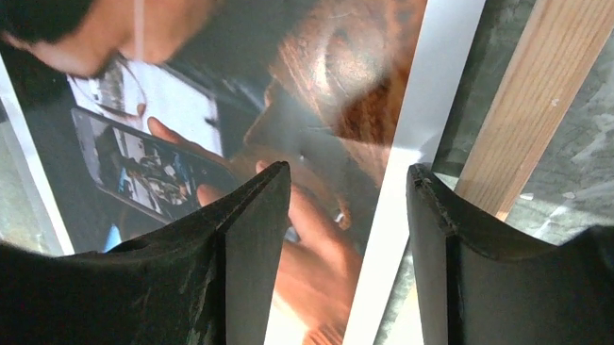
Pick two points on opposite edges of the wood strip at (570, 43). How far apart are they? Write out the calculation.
Real size ~ 2.0 cm
Endpoints: (528, 20), (595, 58)
Size in the image = sqrt((595 - 528)**2 + (58 - 20)**2) = 77 px
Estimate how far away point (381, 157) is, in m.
0.16
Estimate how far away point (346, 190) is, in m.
0.17
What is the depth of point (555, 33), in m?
0.11
